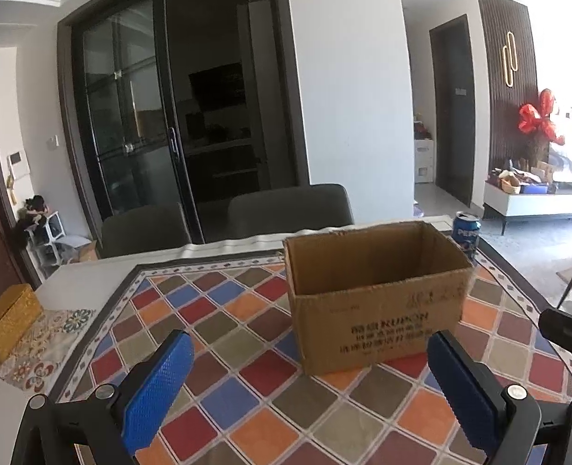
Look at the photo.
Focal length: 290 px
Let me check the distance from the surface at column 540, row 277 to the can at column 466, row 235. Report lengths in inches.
65.0 inches
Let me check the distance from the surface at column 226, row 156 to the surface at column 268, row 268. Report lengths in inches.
117.1 inches
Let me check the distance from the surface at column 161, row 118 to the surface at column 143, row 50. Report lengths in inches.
18.8 inches
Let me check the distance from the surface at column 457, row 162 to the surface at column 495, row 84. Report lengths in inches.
48.3 inches
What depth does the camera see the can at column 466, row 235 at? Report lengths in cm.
49.4 centimeters
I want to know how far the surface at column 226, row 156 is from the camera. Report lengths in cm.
336.1 centimeters
